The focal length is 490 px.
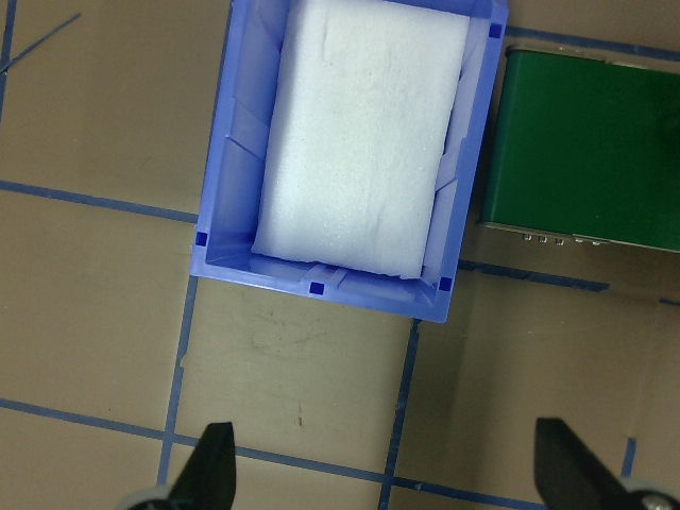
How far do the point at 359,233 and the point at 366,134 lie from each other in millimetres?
95

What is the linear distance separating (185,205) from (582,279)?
41.8 cm

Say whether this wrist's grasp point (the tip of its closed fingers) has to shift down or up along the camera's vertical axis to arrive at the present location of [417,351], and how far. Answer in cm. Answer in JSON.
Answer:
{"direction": "down", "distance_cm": 4.1}

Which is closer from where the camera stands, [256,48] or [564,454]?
[564,454]

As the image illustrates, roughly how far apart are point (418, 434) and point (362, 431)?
0.058 metres

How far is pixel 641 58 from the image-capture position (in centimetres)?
48.7

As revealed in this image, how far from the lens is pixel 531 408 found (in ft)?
1.673

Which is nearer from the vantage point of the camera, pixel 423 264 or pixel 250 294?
pixel 423 264

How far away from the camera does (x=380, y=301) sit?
0.371 meters

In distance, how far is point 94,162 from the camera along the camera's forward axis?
20.59 inches

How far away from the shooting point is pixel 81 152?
0.523 meters

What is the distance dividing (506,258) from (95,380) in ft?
1.500

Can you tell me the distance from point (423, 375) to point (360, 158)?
0.761ft

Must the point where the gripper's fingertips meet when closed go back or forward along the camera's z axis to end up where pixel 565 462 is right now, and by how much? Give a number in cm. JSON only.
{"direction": "back", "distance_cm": 3.6}

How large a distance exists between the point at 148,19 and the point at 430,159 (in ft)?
1.076

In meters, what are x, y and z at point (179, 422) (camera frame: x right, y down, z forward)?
(-0.177, 0.179, 0.532)

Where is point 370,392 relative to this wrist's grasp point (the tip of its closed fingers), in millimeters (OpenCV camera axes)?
(16, 85, 358)

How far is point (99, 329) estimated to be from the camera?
0.532 m

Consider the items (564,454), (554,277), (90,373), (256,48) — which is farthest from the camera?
(90,373)

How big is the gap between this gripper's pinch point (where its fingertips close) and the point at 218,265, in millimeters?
255

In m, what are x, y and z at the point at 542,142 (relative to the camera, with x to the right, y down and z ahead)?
(0.173, -0.099, 0.426)

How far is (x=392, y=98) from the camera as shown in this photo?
471 millimetres

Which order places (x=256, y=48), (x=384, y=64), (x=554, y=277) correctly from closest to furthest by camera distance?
(x=256, y=48) < (x=384, y=64) < (x=554, y=277)

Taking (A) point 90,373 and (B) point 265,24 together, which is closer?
(B) point 265,24

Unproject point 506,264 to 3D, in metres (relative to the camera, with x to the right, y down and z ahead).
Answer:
(0.167, 0.007, 0.504)

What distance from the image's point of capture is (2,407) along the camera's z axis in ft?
1.779

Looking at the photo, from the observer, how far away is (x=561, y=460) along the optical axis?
127 mm
